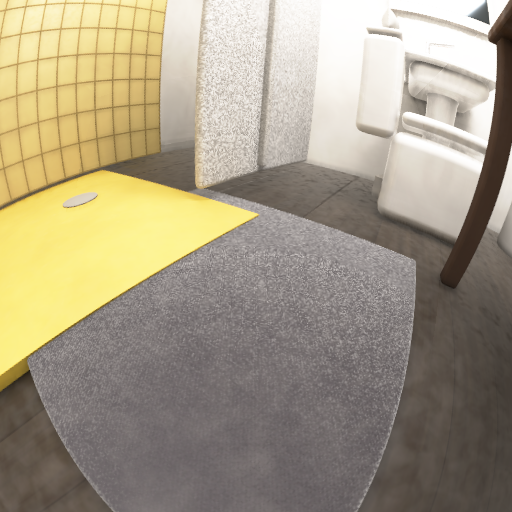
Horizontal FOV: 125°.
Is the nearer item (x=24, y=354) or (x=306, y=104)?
(x=24, y=354)

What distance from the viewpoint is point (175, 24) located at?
4.565 feet

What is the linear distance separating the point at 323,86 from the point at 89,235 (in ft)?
6.104

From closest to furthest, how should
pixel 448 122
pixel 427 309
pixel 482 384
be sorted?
pixel 482 384 → pixel 427 309 → pixel 448 122

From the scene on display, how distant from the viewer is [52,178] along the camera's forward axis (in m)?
1.093

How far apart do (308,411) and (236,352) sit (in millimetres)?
139

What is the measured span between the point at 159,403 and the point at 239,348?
0.148 meters

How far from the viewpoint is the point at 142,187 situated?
96.8 centimetres

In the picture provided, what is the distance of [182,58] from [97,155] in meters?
1.383

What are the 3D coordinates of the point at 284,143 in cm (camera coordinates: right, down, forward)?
(15.2, -60.0, 114.5)

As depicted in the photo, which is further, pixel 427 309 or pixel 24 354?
pixel 427 309

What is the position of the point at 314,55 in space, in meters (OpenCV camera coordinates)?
(0.355, -1.217, 1.024)

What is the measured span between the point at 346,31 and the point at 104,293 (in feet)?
7.111

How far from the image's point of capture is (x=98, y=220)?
2.201 feet

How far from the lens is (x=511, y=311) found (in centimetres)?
43.5

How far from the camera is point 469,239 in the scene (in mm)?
454

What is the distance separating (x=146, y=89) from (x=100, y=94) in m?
0.399

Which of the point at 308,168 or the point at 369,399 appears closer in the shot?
the point at 369,399

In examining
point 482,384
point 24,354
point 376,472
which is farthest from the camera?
point 482,384

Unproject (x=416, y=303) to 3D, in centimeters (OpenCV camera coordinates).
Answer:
(40.3, 11.9, 48.4)

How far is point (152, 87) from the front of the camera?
1.415 metres

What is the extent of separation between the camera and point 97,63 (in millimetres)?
954

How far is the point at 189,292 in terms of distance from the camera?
43.9 cm
